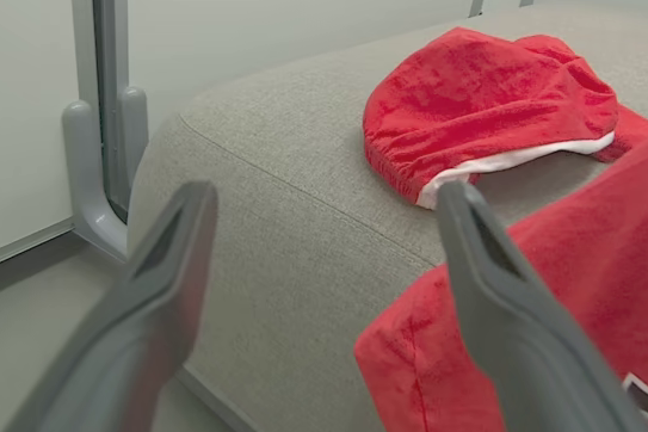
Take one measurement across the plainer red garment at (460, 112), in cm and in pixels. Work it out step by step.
Physical span ~ 17.7 cm
Edges: (364, 138), (597, 77)
Apparent span = sqrt((597 - 364)**2 + (138 - 77)**2) = 241 px
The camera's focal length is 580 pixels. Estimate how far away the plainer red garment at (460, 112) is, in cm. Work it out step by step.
Distance = focal length * physical span / apparent span = 580 * 17.7 / 241 = 42.6 cm
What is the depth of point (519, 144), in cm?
35.2
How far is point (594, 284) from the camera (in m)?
0.200
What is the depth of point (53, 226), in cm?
74.1
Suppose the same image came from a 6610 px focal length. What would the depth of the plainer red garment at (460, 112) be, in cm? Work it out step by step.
Distance = focal length * physical span / apparent span = 6610 * 17.7 / 241 = 485.5 cm
